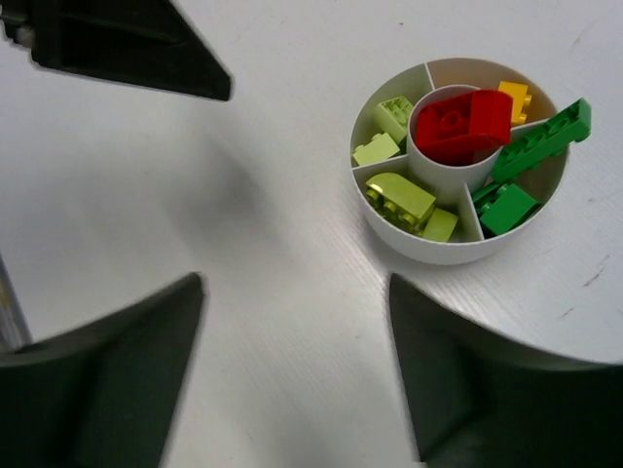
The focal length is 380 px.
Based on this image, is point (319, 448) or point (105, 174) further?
point (105, 174)

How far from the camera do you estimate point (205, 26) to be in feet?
1.582

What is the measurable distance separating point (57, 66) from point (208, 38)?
0.355 meters

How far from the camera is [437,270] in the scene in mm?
338

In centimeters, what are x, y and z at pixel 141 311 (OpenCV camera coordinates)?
(-4.6, 1.9, 10.2)

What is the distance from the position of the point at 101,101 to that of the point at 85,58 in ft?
1.189

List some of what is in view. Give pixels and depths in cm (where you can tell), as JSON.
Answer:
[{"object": "long brick", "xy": [540, 142], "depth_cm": 24.1}, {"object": "wedges", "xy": [458, 73], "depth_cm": 29.5}, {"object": "red studded plastic brick", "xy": [461, 123], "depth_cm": 23.5}, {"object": "orange-yellow brick", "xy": [516, 97]}, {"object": "central cup", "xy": [441, 177], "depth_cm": 25.1}]

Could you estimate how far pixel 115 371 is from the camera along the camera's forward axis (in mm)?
81

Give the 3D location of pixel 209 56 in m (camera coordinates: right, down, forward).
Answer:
(-0.053, -0.095, 0.197)

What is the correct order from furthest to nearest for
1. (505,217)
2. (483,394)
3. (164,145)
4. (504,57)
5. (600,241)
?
(164,145)
(504,57)
(600,241)
(505,217)
(483,394)

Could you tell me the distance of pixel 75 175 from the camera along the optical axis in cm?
46.1

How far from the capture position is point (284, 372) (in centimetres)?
34.2

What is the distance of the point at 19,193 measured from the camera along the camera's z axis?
47.3cm

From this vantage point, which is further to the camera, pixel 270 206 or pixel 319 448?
pixel 270 206

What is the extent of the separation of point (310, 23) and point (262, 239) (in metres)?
0.266

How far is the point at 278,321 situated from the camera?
0.356 metres

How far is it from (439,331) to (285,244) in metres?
0.292

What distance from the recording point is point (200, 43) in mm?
193
